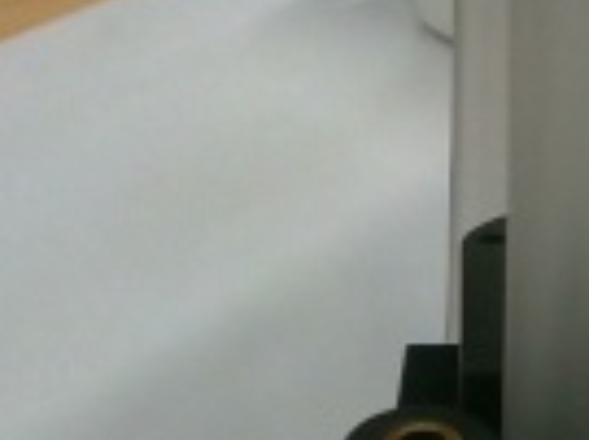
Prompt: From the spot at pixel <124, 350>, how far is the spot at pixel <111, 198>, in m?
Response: 0.072

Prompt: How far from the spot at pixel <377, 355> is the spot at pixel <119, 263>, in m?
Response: 0.093

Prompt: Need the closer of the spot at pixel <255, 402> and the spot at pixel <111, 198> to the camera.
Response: spot at pixel <255, 402>

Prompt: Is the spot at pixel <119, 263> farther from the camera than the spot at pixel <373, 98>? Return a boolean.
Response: false

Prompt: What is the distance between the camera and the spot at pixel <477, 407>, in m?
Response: 0.084

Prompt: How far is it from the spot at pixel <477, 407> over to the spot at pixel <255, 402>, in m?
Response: 0.197

